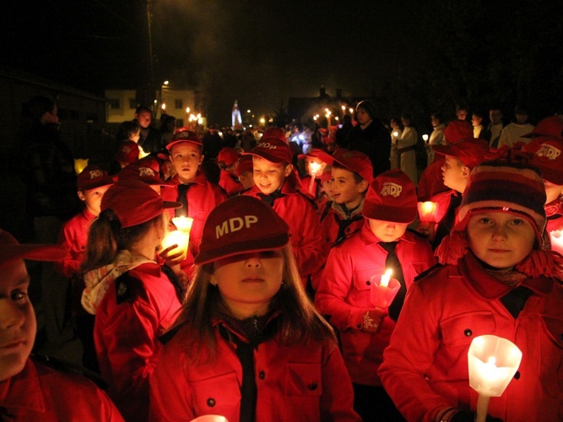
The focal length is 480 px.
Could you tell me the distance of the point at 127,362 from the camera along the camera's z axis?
250 centimetres

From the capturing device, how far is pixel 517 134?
9878mm

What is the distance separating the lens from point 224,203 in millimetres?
2226

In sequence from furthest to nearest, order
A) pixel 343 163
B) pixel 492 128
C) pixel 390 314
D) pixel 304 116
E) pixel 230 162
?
pixel 304 116 > pixel 492 128 > pixel 230 162 > pixel 343 163 > pixel 390 314

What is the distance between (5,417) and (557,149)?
3851 millimetres

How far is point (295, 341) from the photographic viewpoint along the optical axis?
2.15m

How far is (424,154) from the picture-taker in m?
21.8

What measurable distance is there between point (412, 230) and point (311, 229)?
129cm

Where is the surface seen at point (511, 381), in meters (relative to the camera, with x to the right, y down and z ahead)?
(1.02, 0.75, 2.11)

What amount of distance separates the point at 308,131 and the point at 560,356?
17.8 metres

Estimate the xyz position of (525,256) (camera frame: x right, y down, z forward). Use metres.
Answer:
(1.15, 0.22, 2.26)

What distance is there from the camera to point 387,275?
2.85 m

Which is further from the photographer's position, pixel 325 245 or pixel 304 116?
pixel 304 116

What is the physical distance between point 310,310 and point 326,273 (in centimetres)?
117

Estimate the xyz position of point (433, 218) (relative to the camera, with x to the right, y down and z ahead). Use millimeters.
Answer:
(1386, 65, 4356)

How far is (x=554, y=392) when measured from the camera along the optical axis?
2.13m

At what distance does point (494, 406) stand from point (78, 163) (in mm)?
6993

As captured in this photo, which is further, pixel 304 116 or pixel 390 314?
pixel 304 116

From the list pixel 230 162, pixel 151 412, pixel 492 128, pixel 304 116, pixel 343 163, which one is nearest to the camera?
pixel 151 412

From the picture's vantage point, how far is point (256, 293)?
213cm

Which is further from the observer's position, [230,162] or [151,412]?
[230,162]

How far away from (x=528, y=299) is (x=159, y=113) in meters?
25.4

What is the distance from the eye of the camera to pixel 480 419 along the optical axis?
65.3 inches
